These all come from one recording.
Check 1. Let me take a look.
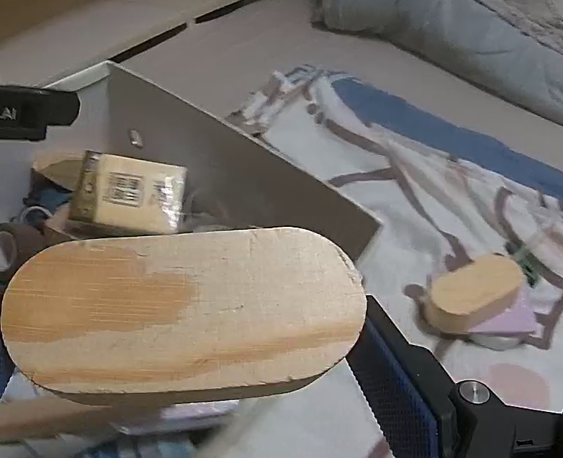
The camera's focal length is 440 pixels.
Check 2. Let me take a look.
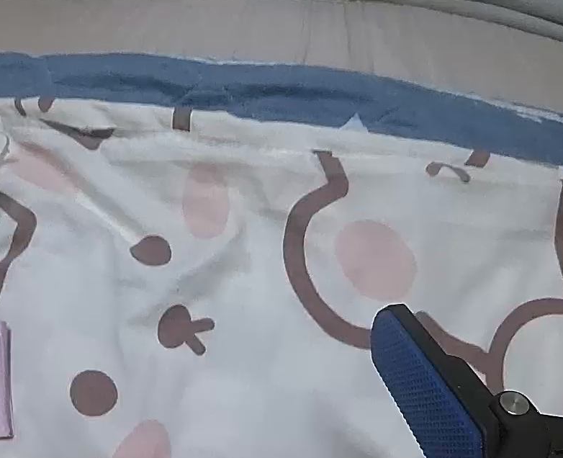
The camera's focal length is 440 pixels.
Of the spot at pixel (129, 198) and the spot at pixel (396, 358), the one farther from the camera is the spot at pixel (129, 198).
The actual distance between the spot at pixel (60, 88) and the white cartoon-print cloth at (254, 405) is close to 26.5 centimetres.
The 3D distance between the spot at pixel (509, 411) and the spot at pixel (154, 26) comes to 46.5 centimetres.
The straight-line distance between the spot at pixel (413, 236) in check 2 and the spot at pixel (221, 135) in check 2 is 12.7 centimetres.
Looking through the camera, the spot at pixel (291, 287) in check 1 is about 10.1 centimetres away.
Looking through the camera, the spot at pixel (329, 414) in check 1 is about 28.6 centimetres away.
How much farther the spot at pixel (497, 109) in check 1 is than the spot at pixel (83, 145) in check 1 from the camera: 23.7 centimetres.
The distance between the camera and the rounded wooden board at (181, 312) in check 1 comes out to 9.4 centimetres.
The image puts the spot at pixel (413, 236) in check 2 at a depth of 24.1 centimetres.
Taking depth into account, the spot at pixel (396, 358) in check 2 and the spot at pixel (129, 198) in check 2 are 19.4 centimetres apart.
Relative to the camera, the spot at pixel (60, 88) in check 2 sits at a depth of 29.7 centimetres.
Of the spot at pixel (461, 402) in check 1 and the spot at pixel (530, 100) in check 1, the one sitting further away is the spot at pixel (530, 100) in check 1.
